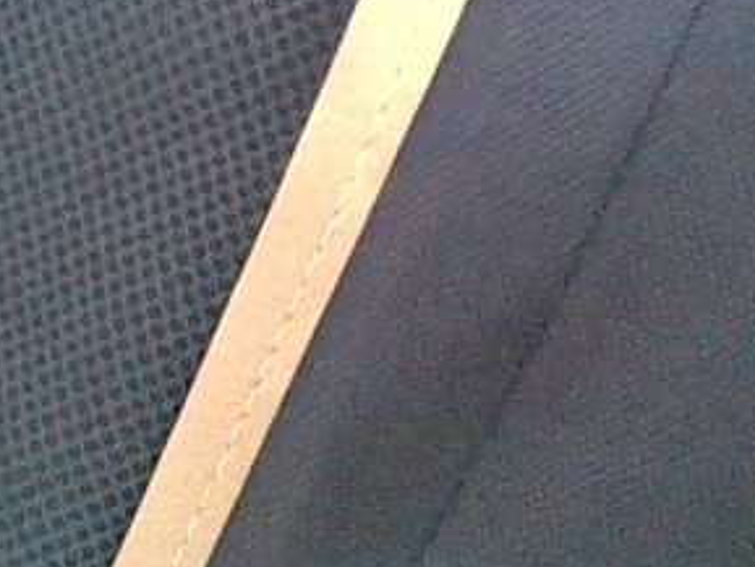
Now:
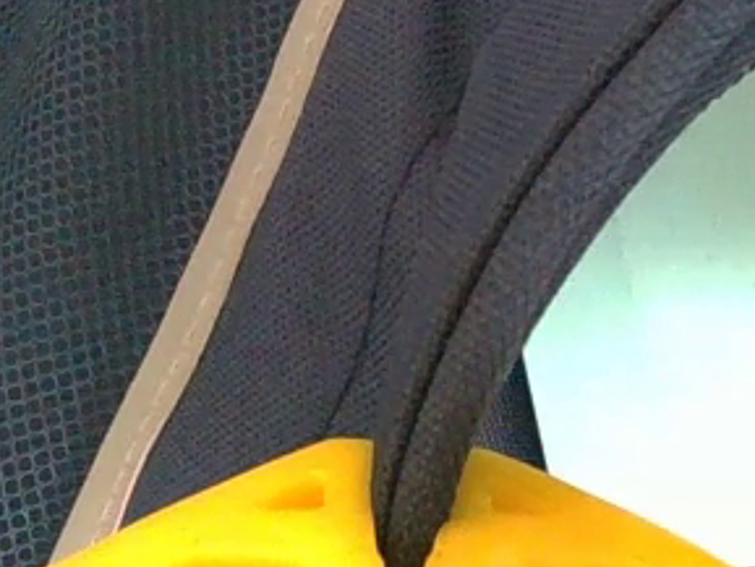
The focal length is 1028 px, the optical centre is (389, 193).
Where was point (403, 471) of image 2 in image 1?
on the gripper
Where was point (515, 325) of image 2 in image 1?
moved
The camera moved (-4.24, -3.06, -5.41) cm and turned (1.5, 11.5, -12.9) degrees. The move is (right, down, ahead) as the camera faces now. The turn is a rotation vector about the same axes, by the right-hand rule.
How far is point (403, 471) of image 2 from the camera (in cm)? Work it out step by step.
Same point in image 1: it moves with the camera, so can't triangulate
Depth by eye: about 7.5 cm
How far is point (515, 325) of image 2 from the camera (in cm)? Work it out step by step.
Same point in image 1: it moved, so can't triangulate
Depth by eye: about 7.2 cm
